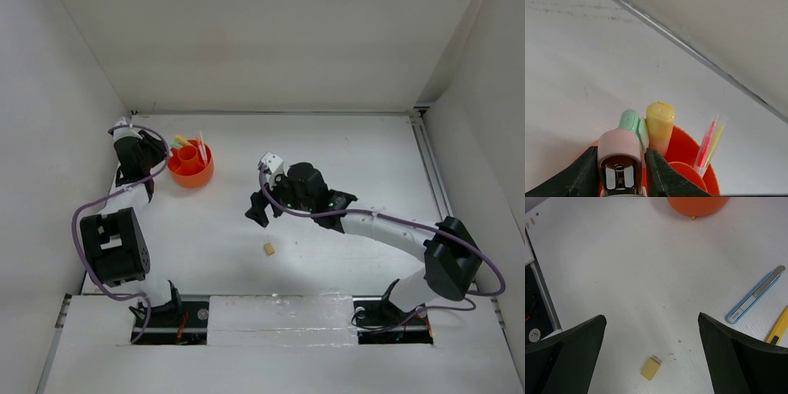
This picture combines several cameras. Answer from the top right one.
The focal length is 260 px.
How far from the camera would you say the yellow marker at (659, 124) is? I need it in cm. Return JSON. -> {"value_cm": 20.6}
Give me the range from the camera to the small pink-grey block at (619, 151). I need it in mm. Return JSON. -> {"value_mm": 118}
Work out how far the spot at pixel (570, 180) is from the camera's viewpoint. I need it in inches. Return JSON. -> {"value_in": 3.4}
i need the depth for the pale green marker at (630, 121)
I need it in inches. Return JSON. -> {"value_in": 7.8}
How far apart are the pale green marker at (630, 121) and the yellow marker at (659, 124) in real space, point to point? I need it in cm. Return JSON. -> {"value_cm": 2.3}
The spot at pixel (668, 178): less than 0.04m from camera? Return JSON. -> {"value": false}
